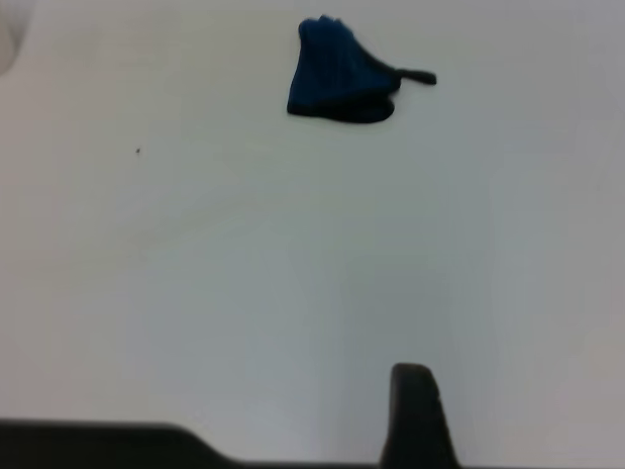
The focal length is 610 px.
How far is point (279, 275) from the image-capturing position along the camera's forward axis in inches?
20.70

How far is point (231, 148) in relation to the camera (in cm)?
59.0

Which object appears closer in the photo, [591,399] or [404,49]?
[591,399]

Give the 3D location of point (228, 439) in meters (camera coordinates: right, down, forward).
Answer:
(-0.063, 0.153, 0.460)

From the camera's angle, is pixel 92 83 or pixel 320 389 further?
pixel 92 83

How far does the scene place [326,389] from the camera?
1.569 feet

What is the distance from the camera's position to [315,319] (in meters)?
0.506

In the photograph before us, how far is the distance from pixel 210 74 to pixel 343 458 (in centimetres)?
39.8

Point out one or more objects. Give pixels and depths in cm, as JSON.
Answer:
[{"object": "rag", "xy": [334, 72], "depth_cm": 62.5}]

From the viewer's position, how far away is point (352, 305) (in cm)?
51.3

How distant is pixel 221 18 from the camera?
673mm

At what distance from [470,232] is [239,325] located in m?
0.217

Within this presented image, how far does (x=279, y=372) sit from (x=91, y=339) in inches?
6.10

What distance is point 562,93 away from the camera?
2.047 ft

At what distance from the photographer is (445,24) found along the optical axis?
0.670m

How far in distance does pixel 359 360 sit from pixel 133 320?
18.8 cm

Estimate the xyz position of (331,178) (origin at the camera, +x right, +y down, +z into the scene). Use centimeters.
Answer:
(1.8, -5.3, 57.4)

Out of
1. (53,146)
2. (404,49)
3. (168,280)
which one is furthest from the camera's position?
(404,49)
